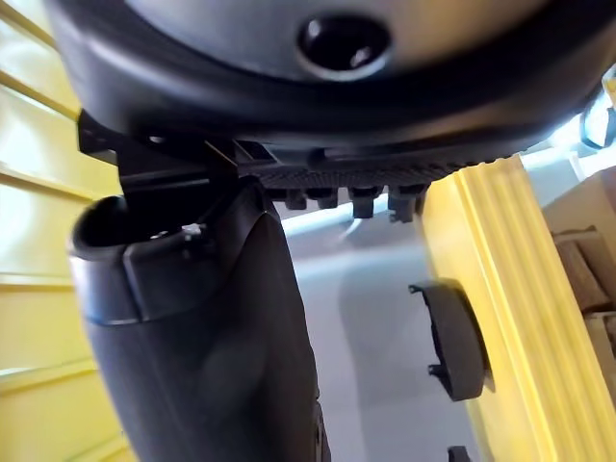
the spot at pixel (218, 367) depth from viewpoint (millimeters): 56
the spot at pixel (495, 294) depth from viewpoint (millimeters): 209
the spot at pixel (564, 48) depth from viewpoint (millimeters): 44
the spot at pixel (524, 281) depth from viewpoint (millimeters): 196
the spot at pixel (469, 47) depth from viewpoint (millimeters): 45
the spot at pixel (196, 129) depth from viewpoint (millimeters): 56
